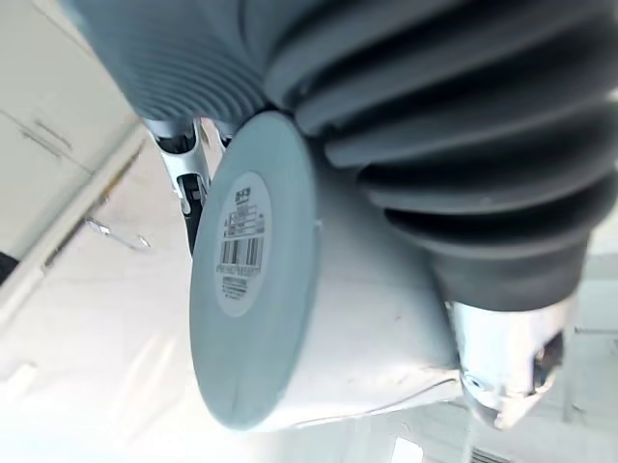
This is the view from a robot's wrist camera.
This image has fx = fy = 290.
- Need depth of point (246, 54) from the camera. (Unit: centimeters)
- 6.2cm, roughly.
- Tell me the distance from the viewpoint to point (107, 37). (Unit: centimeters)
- 6.5cm from the camera.
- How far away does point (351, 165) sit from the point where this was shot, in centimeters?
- It's about 6.1cm away.
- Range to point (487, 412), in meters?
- It's 0.085m away.
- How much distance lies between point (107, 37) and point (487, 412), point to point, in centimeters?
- About 13.7cm, straight-line.
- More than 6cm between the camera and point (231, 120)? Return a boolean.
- True
